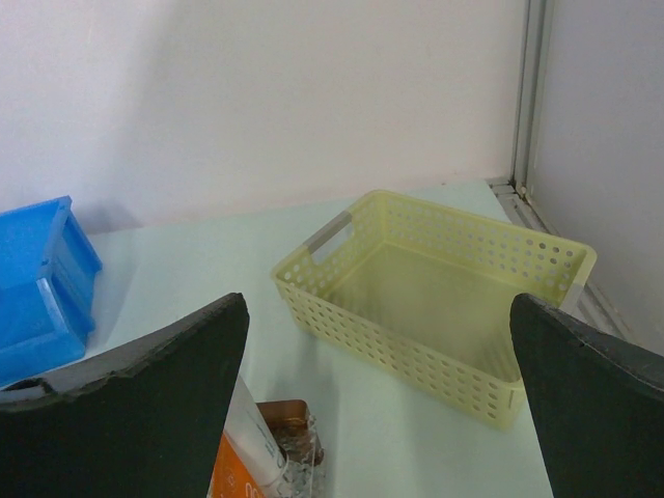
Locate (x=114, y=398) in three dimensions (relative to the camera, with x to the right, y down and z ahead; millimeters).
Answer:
(-37, 26, 80)

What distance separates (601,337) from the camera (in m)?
0.10

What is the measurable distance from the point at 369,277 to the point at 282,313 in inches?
4.75

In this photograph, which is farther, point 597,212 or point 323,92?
point 323,92

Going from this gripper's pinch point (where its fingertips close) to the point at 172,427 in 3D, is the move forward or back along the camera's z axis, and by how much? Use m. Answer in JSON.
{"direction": "back", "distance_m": 0.048}

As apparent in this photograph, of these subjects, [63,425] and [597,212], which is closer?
[63,425]

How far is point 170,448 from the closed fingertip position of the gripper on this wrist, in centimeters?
7.5

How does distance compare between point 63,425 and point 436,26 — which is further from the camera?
point 436,26

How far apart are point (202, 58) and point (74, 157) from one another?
269 mm

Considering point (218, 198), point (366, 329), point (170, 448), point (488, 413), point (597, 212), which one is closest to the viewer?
point (170, 448)

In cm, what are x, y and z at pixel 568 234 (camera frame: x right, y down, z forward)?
(34.9, -2.1, 62.6)

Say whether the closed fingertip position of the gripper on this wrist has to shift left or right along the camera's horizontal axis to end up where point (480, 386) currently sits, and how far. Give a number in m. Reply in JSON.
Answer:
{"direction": "right", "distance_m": 0.110}

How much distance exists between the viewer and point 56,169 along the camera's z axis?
29.79 inches

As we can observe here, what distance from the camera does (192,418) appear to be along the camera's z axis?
0.11m

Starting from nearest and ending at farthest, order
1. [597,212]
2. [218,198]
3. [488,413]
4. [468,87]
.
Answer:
[488,413]
[597,212]
[468,87]
[218,198]

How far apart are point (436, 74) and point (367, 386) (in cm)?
47.9

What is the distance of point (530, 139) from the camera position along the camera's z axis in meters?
0.71

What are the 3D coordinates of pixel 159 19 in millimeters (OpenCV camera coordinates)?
(-231, -311, 627)

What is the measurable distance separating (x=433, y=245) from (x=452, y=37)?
1.025ft

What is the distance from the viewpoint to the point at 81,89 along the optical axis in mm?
682

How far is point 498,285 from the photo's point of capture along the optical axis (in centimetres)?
53.3

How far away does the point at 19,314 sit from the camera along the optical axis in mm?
646

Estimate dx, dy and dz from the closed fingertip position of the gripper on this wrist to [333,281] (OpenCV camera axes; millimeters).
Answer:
(-12, 24, 427)

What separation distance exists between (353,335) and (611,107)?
39.3cm

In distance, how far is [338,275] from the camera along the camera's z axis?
581mm

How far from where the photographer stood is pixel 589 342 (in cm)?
9.3

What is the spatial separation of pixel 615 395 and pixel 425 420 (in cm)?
36.1
